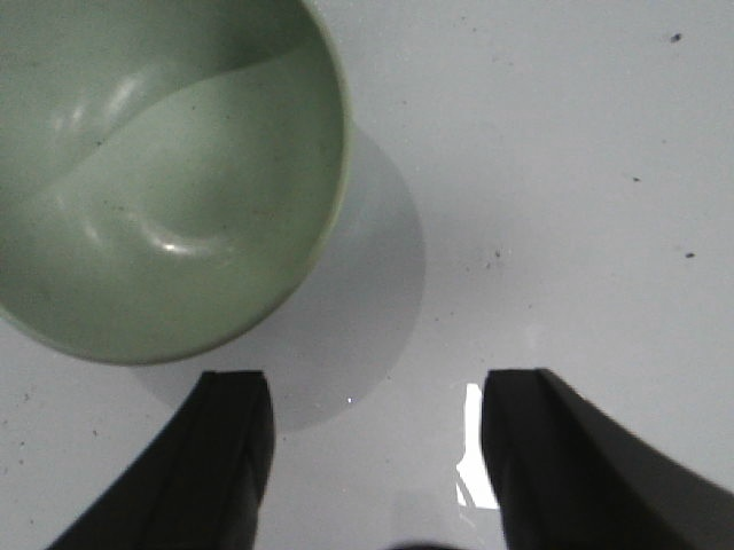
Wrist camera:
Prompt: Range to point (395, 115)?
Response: approx. 0.226 m

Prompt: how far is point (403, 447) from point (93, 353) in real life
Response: approx. 0.119 m

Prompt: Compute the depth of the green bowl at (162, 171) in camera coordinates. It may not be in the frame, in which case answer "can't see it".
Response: approx. 0.234 m

